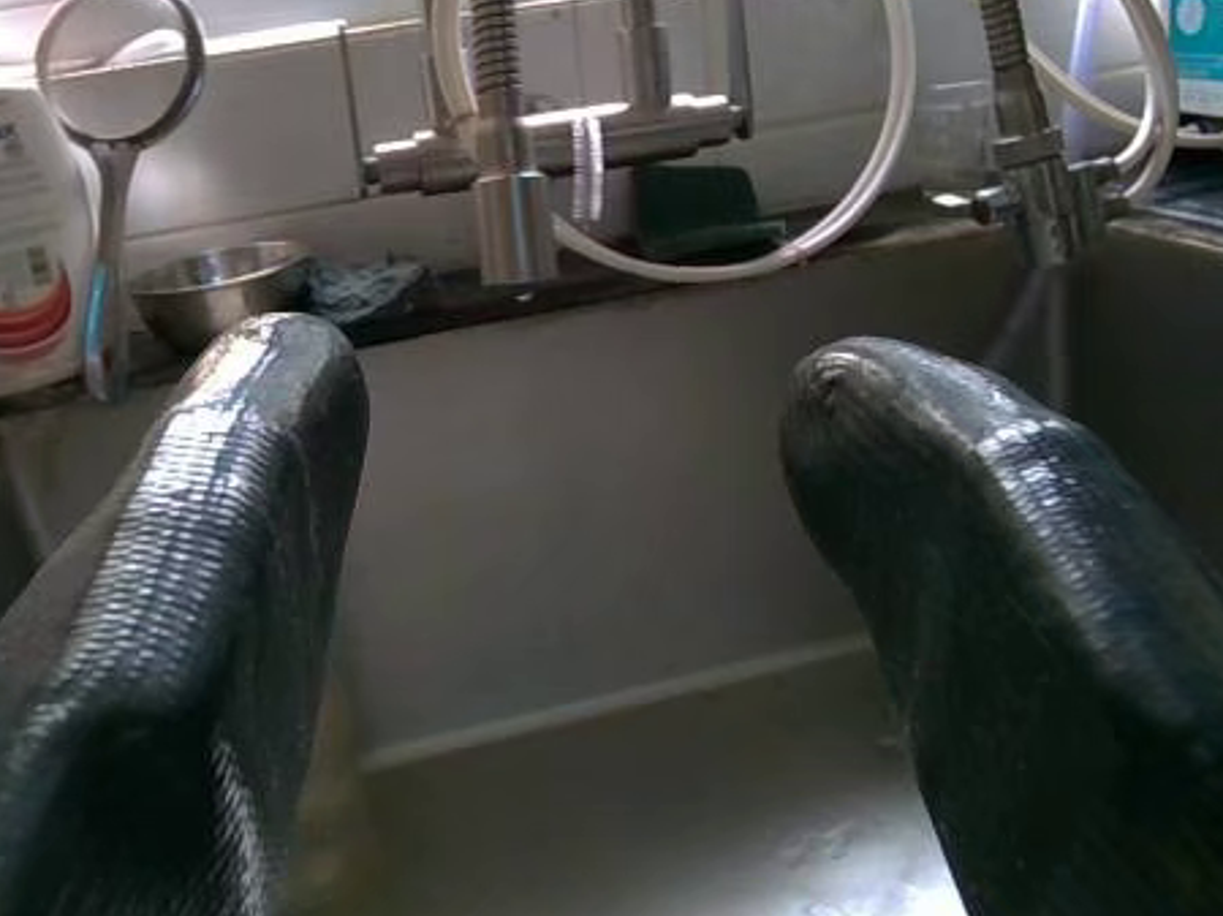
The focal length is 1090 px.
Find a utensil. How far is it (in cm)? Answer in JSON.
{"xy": [194, 297], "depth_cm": 47.9}
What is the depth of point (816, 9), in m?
0.55
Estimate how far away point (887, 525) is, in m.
0.08
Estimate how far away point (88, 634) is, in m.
0.06
